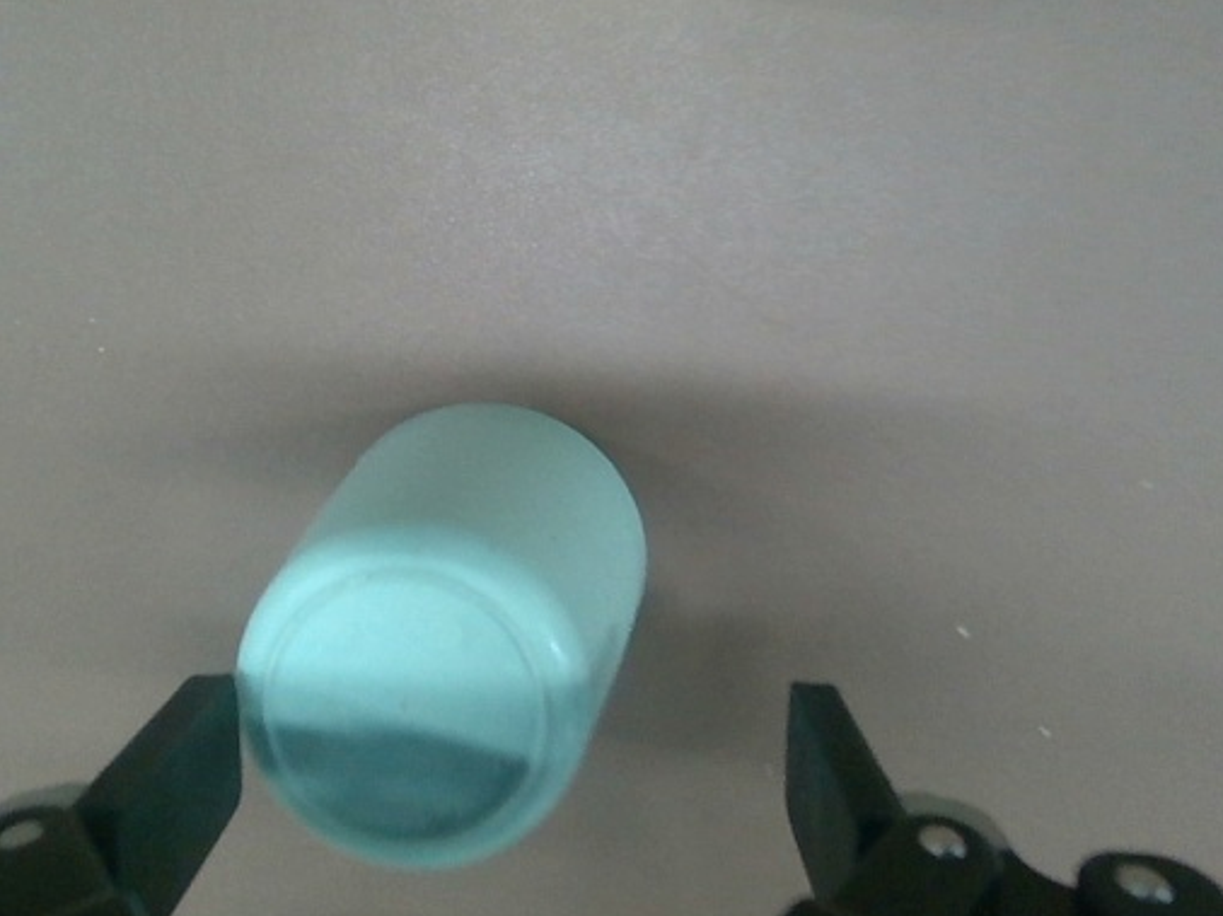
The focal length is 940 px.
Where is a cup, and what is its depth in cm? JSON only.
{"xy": [436, 641], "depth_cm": 13.4}
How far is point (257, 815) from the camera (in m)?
0.231
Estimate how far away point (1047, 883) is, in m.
0.105
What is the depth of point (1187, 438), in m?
0.214
